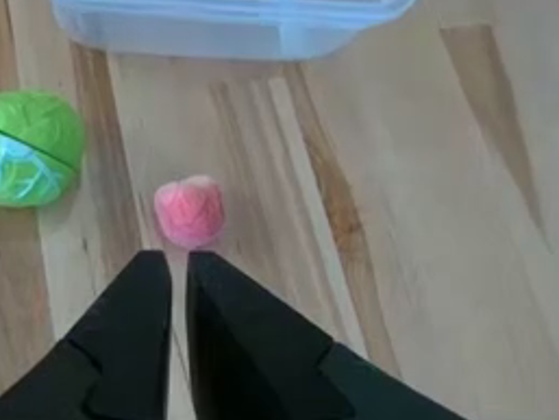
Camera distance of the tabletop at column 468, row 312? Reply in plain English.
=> About 34.9 cm from the camera.
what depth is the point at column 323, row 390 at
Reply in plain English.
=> I'd say 6.8 cm.
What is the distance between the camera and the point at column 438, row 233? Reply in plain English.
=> The point at column 438, row 233 sits about 35.9 cm away.
